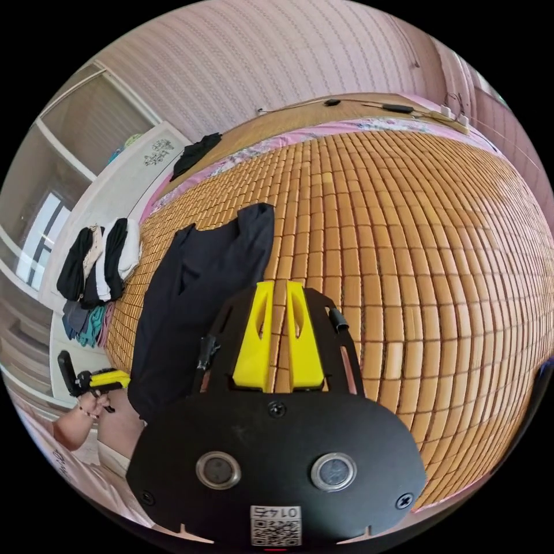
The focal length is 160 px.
Estimate the real-world distance between the spot at <389, 373> and the spot at <386, 378>. Roughly is fine. Reply in plain English.
Around 6 millimetres.
Estimate the real-world distance between the spot at <384, 276> and the spot at <237, 241>. Roughly is fine. Reply in plain English.
Around 268 millimetres.
Estimate the real-world distance between the spot at <341, 281> and the spot at <312, 341>. Roughly is fine. Reply in plain English.
Around 151 millimetres.
For this image, is the camera closer to the spot at <389, 373> or not, when compared with the spot at <341, 281>?
yes
How far does the spot at <386, 378> lie from the point of view of this shot? Roughly is fine. Reply in plain English.
Estimated at 137 millimetres.
How far away does the spot at <237, 241> sit from the point where this was shot? Roughly is fine. Reply in plain English.
I'd say 318 millimetres.
Give me the range from the camera to the spot at <384, 276>. Roughly is fine. Reply in plain English.
Depth: 182 millimetres.
